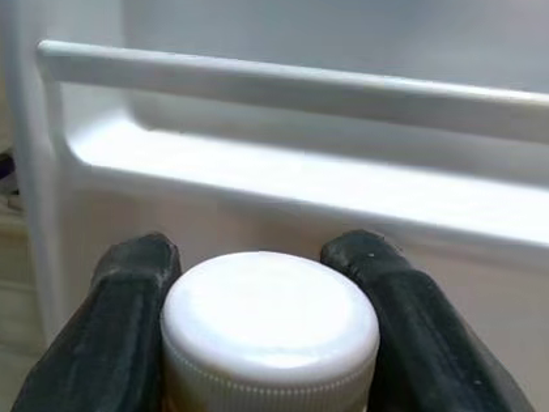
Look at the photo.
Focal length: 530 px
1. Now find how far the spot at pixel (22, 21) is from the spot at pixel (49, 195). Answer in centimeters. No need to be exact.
Looks like 7 cm.
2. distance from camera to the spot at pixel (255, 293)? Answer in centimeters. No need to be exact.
I'd say 7 cm.
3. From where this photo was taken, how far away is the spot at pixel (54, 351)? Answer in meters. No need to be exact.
About 0.06 m from the camera.
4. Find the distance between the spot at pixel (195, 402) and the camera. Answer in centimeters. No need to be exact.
Estimated at 6 cm.
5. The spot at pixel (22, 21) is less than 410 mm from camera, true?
yes
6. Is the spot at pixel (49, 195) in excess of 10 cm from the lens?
yes
